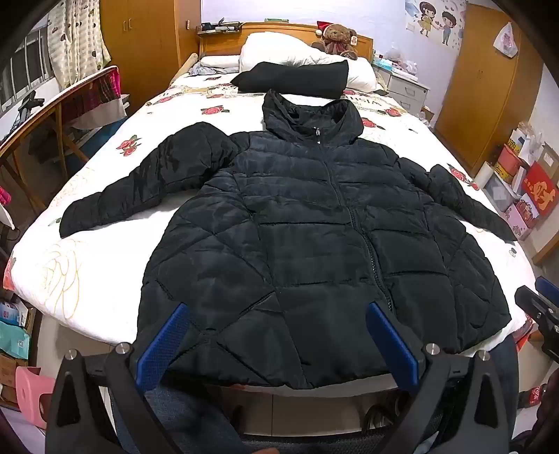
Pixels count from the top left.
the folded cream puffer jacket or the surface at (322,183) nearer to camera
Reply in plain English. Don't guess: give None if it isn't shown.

None

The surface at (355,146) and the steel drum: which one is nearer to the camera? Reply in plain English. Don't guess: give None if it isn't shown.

None

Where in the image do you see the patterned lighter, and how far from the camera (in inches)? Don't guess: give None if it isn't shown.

None

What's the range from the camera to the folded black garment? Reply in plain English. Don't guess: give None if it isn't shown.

The folded black garment sits about 30.6in away.

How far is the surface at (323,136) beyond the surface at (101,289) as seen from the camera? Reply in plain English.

By about 10.2in.

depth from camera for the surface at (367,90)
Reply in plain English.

39.6in.

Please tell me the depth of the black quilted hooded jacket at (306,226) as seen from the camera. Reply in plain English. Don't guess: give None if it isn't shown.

The black quilted hooded jacket at (306,226) sits about 9.5in away.

